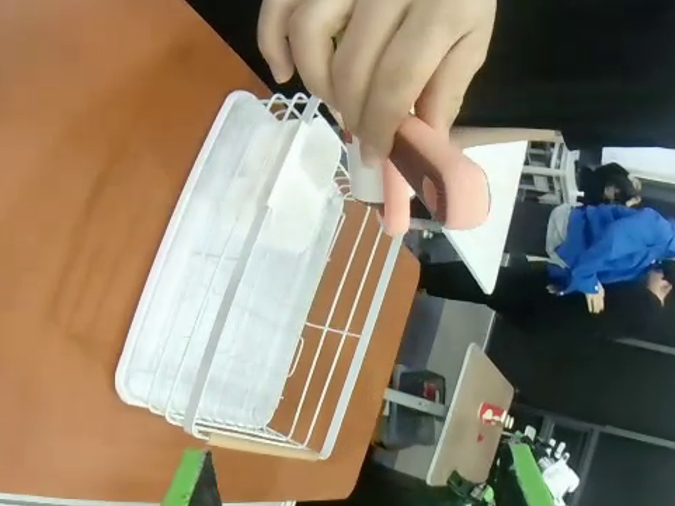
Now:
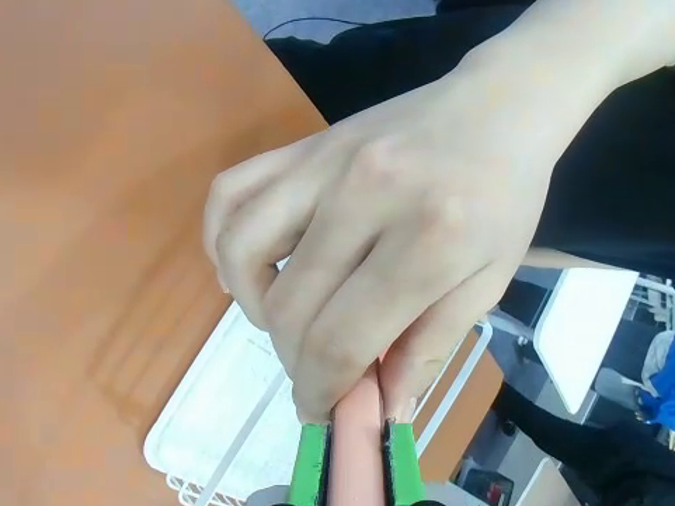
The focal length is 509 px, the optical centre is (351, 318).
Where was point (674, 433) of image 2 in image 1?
[590, 296]
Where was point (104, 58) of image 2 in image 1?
[20, 6]
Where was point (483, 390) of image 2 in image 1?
[406, 279]
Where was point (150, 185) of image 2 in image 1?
[78, 120]
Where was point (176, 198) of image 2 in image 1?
[103, 128]
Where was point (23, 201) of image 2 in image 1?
out of view
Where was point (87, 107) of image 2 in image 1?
[10, 54]
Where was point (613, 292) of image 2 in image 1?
[506, 173]
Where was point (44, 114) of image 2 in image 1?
out of view
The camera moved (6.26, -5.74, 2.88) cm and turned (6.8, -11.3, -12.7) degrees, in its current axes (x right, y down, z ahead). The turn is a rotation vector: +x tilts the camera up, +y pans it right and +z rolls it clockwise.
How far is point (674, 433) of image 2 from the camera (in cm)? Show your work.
Match in image 1: (590, 296)
Lens distortion: too large to triangulate
Depth ≈ 152.8 cm
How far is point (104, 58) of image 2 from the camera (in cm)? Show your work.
Match in image 1: (20, 6)
Lens distortion: too large to triangulate
Depth ≈ 39.6 cm
